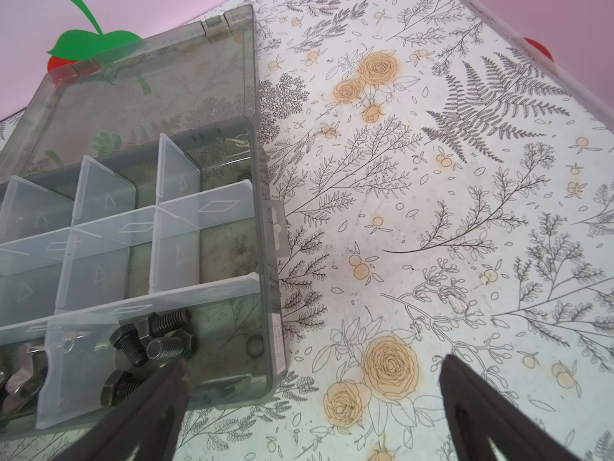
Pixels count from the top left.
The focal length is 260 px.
<question>Depth reading at point (520, 23)?
Options: 29 centimetres | 50 centimetres</question>
<answer>29 centimetres</answer>
<question>Give the depth of point (596, 408) relative to the camera.
Options: 15 centimetres | 32 centimetres</question>
<answer>15 centimetres</answer>
<question>Please determine whether point (195, 105) is closer to the camera than point (398, 438).
Options: No | Yes</question>
<answer>No</answer>
<question>Depth of point (529, 389) from the viewer?
Options: 8 centimetres | 70 centimetres | 34 centimetres | 16 centimetres</question>
<answer>16 centimetres</answer>
<question>Between point (195, 105) and point (431, 246), what's the distance?
Options: 83 centimetres | 29 centimetres | 17 centimetres | 49 centimetres</question>
<answer>29 centimetres</answer>
<question>Depth to point (431, 246), please.
Options: 20 centimetres | 10 centimetres</question>
<answer>20 centimetres</answer>
